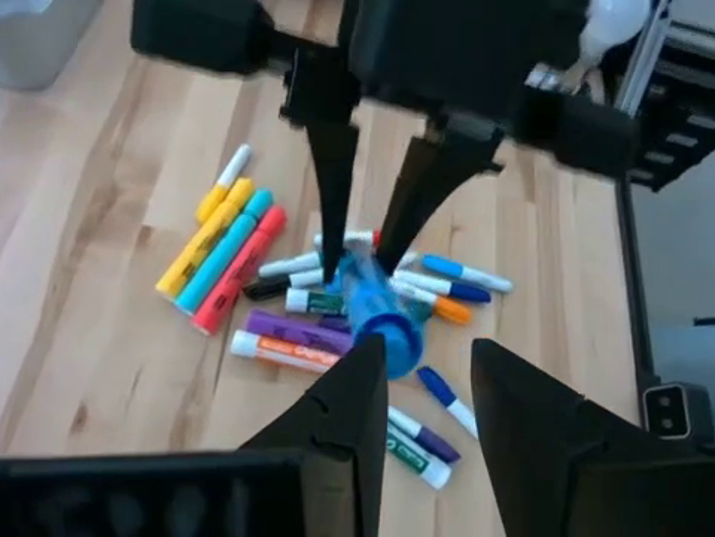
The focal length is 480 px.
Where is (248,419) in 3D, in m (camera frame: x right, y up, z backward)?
(-0.080, -0.111, -0.359)

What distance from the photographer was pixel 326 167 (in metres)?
0.19

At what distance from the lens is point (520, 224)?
467 millimetres

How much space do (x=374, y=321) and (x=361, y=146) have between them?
0.37 meters

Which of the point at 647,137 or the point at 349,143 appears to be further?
the point at 647,137

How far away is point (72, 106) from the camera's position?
436 mm

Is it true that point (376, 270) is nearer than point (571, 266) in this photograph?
Yes

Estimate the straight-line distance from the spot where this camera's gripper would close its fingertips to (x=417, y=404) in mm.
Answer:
289

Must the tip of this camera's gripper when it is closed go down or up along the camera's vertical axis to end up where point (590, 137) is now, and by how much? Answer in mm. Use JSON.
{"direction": "up", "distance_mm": 69}

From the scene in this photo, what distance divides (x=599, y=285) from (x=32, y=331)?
48.0cm

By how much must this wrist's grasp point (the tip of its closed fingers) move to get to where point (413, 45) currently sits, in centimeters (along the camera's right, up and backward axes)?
(-0.4, 7.6, -1.2)

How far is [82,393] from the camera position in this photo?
34.9 cm

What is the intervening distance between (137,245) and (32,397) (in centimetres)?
12.9

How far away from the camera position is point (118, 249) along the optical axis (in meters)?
0.39

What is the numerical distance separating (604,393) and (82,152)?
0.49 m

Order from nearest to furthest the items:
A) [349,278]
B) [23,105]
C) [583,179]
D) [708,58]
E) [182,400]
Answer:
1. [349,278]
2. [182,400]
3. [23,105]
4. [583,179]
5. [708,58]

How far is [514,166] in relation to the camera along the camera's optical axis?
495 mm

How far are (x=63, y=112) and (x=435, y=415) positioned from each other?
40.7 cm

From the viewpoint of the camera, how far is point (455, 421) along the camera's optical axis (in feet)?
1.25

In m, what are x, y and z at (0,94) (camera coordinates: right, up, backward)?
(-0.302, 0.147, -0.429)

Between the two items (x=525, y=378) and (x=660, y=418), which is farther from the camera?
(x=660, y=418)

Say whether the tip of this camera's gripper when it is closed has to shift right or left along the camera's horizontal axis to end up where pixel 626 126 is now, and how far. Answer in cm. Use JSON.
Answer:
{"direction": "right", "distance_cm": 8.5}

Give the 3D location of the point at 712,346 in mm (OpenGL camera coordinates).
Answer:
(542, -119, -692)

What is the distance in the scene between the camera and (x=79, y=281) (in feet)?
1.25

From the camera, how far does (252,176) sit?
1.438 feet

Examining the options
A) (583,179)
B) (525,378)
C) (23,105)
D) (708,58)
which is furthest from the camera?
(708,58)

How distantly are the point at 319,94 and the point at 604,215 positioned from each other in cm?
41.8
